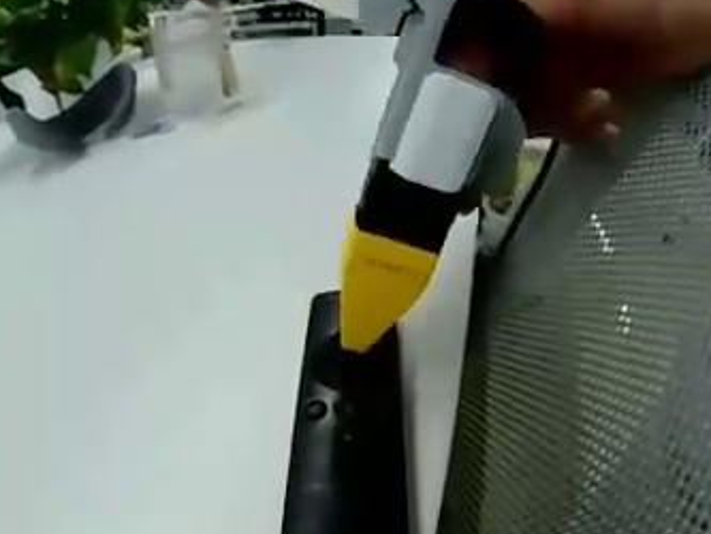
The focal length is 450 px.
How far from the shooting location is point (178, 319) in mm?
214

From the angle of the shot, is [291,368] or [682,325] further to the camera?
[291,368]

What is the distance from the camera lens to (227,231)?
284mm

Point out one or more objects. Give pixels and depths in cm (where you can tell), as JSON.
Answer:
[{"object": "white table", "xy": [5, 415], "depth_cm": 16.0}, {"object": "small round button", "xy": [314, 415], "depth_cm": 14.4}, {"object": "glass", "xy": [195, 58]}, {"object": "black remote", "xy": [342, 481], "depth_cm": 12.5}, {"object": "potted plant", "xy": [65, 39], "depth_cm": 43.1}]

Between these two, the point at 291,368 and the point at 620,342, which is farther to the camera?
the point at 291,368

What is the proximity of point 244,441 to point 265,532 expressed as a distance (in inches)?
1.54

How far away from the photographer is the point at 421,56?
11.2 cm

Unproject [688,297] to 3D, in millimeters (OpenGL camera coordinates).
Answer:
(101, -5, -110)

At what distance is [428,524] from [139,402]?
12.8 centimetres

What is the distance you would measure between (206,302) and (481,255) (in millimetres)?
151

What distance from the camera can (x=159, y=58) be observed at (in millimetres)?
482

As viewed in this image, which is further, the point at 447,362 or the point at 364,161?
the point at 364,161

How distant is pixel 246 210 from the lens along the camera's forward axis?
0.308 metres

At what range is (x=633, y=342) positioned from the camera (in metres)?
0.124

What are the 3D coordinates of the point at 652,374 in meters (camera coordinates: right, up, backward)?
(0.090, -0.029, -0.112)

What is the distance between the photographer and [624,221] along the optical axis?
148mm

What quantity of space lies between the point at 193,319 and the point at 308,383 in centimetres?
8.9

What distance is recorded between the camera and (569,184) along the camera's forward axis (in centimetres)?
19.0
